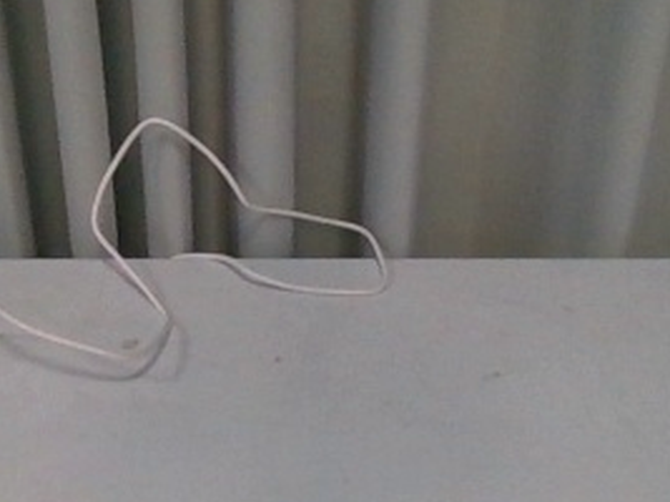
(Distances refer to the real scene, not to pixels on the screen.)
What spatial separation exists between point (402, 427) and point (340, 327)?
8.7 cm

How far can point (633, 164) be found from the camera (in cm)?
59.5

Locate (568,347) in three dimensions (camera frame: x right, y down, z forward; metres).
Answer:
(0.114, 0.048, 0.503)

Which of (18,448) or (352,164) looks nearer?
(18,448)

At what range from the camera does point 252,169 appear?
57.2 centimetres

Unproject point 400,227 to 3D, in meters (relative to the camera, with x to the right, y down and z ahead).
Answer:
(0.037, -0.013, 0.602)

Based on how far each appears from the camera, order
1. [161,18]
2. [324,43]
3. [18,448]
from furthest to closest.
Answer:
1. [324,43]
2. [161,18]
3. [18,448]

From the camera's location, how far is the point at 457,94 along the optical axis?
1.941 feet

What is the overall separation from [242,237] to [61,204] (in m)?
0.11

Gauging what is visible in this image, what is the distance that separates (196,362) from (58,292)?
10.4 cm

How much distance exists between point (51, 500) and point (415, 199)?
11.66 inches

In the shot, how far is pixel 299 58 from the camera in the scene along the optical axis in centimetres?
56.7

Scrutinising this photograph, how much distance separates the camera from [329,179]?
0.61 metres

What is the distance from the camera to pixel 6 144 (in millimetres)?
575

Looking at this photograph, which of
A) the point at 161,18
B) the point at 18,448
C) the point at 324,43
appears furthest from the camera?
the point at 324,43

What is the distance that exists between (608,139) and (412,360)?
198 mm

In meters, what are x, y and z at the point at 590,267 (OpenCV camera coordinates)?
(0.144, 0.010, 0.585)

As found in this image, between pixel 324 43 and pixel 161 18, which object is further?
pixel 324 43

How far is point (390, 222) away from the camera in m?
0.60

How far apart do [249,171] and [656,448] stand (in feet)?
0.87

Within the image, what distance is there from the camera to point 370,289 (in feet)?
1.80

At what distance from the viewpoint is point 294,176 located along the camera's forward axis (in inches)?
23.43
